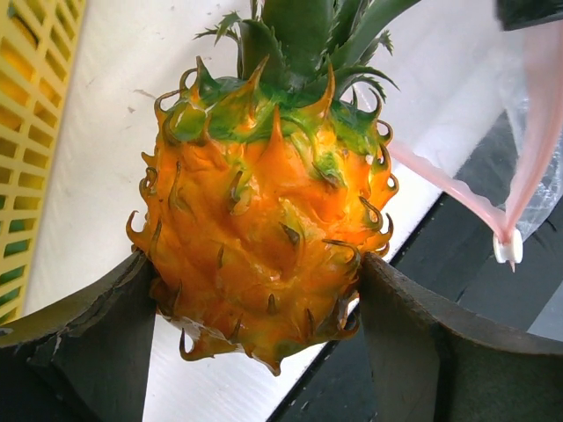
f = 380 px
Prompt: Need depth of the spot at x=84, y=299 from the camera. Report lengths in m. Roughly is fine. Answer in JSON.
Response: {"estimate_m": 0.09}

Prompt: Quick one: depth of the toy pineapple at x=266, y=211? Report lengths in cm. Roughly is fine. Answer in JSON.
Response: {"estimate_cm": 11}

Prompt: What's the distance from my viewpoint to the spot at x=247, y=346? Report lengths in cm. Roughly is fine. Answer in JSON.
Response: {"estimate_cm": 12}

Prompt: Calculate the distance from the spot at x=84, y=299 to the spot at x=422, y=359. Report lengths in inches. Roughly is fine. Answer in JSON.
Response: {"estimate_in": 3}

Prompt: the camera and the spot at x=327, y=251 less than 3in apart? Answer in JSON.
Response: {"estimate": false}

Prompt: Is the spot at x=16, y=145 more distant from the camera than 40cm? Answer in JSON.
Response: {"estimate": false}

